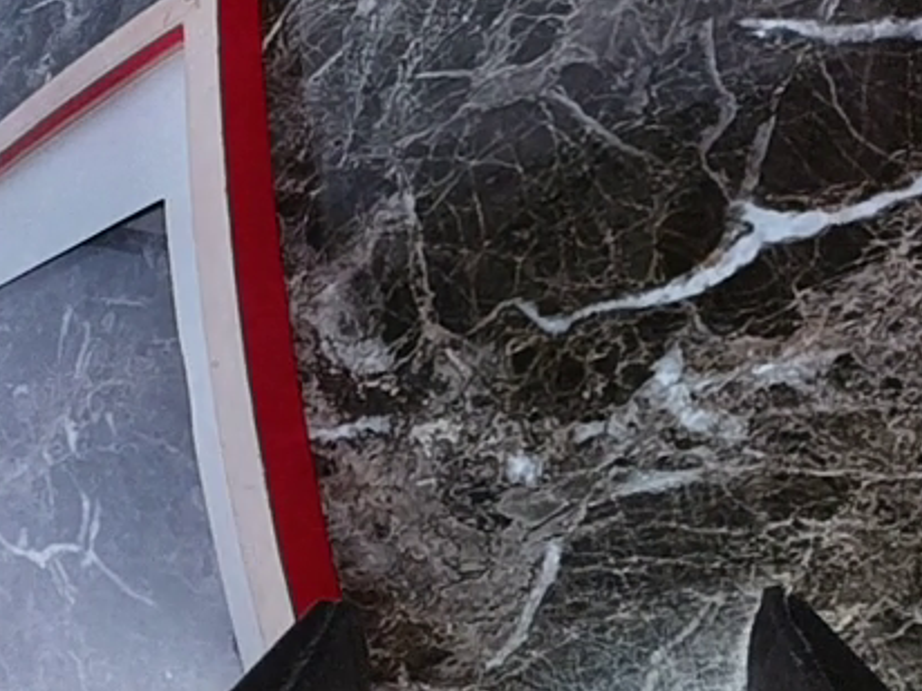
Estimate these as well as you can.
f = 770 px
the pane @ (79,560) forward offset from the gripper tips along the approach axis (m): 0.109
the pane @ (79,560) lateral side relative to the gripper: left
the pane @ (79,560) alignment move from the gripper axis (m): 0.191 left, 0.133 down
